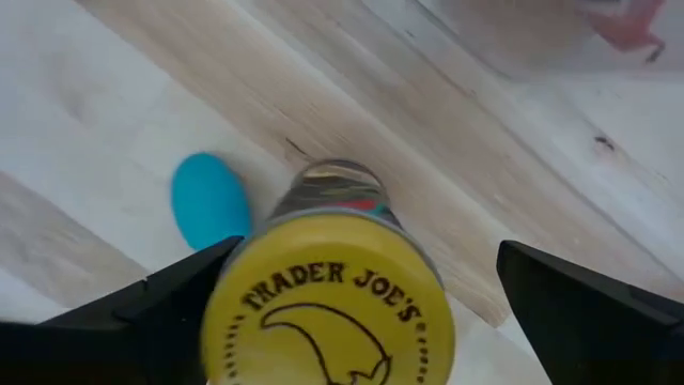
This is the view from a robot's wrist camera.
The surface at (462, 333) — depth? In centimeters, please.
18.3
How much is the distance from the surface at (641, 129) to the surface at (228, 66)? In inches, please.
7.6
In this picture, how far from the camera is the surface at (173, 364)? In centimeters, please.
7.0
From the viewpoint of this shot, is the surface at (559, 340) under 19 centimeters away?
Yes.
